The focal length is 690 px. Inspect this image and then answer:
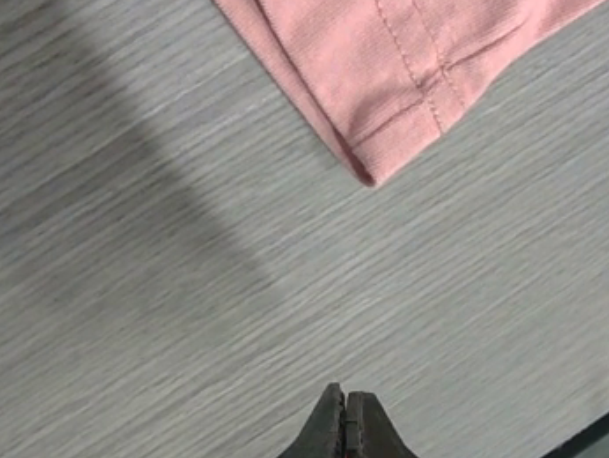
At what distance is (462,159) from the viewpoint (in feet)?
0.548

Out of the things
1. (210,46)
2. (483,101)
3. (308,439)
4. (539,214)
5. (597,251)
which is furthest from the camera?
(597,251)

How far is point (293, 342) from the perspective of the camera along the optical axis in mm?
180

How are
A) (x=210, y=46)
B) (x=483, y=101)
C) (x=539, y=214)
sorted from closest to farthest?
1. (x=210, y=46)
2. (x=483, y=101)
3. (x=539, y=214)

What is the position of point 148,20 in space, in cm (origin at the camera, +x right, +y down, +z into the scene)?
(-2.5, -3.4, 12.0)

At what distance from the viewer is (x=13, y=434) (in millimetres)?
159

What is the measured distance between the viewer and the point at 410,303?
19.1 cm

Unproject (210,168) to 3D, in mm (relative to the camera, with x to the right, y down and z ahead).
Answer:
(-18, -12, 141)

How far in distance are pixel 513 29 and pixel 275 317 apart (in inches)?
3.37

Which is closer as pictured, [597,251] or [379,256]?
[379,256]

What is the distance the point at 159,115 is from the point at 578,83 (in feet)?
0.335

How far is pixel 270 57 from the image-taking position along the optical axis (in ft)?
0.426

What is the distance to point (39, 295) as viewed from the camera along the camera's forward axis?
5.57 inches

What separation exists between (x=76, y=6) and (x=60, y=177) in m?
0.031

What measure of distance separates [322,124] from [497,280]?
88 millimetres

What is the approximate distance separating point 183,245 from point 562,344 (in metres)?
0.153

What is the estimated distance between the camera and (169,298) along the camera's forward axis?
155mm

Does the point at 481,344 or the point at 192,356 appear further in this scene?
the point at 481,344

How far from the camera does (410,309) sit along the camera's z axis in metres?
0.193

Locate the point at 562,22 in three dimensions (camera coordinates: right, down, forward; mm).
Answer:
(55, -44, 148)

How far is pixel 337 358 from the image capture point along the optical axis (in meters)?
0.192

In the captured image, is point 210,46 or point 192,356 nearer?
point 210,46

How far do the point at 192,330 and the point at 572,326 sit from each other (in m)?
0.141
